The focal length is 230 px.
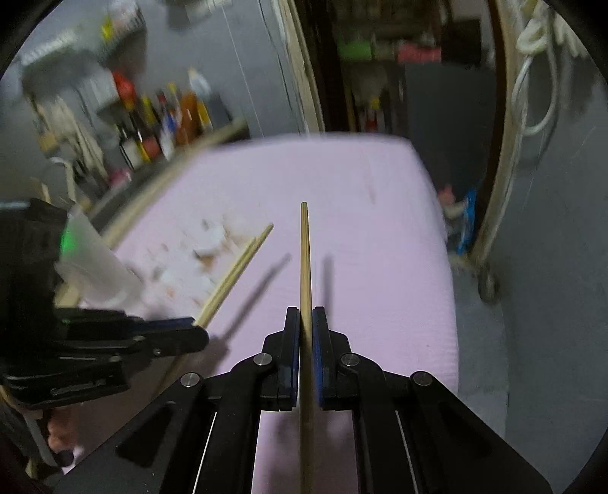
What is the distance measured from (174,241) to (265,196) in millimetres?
135

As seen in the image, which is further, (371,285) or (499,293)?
(499,293)

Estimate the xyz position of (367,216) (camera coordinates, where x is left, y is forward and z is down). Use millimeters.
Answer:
(-66, 228, -38)

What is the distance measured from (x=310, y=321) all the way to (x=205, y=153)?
21.77 inches

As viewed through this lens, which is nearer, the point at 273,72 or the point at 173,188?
the point at 173,188

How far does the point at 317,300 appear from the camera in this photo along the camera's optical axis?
173 millimetres

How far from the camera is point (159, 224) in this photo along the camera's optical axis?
0.324 metres

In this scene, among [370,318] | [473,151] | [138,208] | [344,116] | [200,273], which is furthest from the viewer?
[344,116]

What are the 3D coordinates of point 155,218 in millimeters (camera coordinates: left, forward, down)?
(252, 345, -61)

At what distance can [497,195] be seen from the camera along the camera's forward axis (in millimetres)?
647

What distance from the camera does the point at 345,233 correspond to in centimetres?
21.7

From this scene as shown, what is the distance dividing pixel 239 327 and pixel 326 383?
11.8 centimetres

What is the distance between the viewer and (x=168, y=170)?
1.747ft

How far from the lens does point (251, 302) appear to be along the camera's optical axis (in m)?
0.187

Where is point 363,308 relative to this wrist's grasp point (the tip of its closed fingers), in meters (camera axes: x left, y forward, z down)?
(-0.043, 0.030, 0.003)

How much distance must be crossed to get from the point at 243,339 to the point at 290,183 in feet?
0.697

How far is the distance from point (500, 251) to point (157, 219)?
116.7 cm

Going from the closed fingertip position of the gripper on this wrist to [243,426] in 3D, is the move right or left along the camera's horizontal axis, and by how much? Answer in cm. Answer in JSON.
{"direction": "left", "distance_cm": 1.7}

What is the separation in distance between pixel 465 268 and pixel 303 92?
40.87 inches

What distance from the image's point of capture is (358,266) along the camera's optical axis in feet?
0.612

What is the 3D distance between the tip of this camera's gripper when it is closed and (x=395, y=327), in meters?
0.065

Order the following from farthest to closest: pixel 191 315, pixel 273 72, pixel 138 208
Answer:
pixel 273 72 > pixel 138 208 > pixel 191 315

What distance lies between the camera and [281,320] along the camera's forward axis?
169mm

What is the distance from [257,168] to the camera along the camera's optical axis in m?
0.364

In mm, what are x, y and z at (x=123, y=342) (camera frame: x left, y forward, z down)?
(102, 97, 51)

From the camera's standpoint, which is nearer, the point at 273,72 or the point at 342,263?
the point at 342,263

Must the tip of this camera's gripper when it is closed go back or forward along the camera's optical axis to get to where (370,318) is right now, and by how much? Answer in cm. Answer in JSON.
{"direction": "forward", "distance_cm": 2.3}
